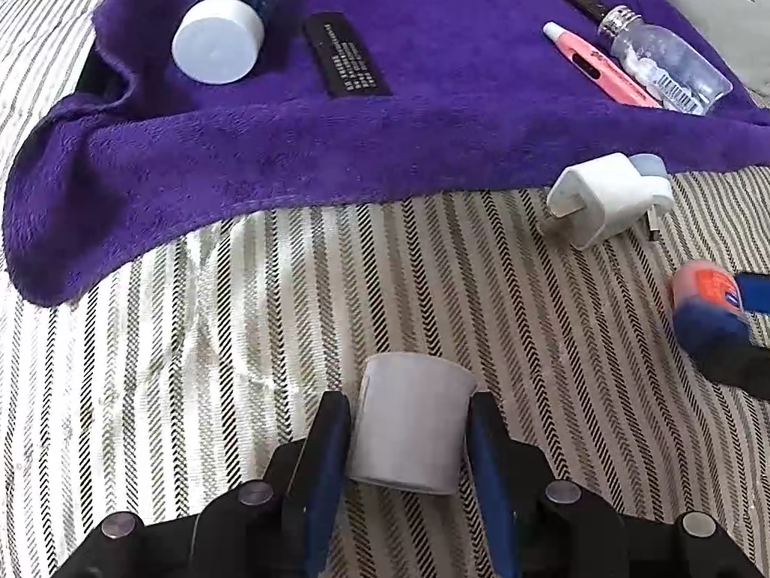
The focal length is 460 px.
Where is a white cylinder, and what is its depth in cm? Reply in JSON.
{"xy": [411, 416], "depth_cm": 10.6}
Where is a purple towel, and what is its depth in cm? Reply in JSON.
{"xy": [149, 155], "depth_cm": 11.6}
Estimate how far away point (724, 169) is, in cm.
20.6
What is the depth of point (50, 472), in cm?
9.9
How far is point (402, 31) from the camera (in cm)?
20.0
